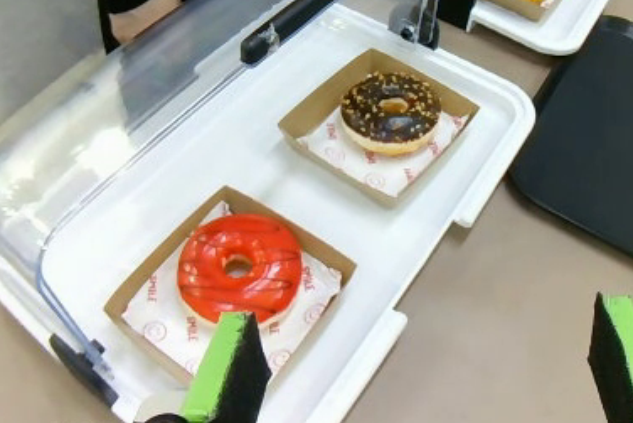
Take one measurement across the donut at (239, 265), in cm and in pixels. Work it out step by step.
True size ~ 9.2 cm
Opposite edges: (179, 266), (302, 270)
Size in the image = sqrt((302 - 179)**2 + (270 - 266)**2) = 123 px
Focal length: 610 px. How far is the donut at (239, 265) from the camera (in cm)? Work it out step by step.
Depth = focal length * true size / size in the image = 610 * 9.2 / 123 = 45.6 cm
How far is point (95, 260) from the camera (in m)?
0.450
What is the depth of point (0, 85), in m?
1.682
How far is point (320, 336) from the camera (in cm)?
43.3
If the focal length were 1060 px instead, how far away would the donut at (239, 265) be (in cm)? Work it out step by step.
Depth = focal length * true size / size in the image = 1060 * 9.2 / 123 = 79.3 cm
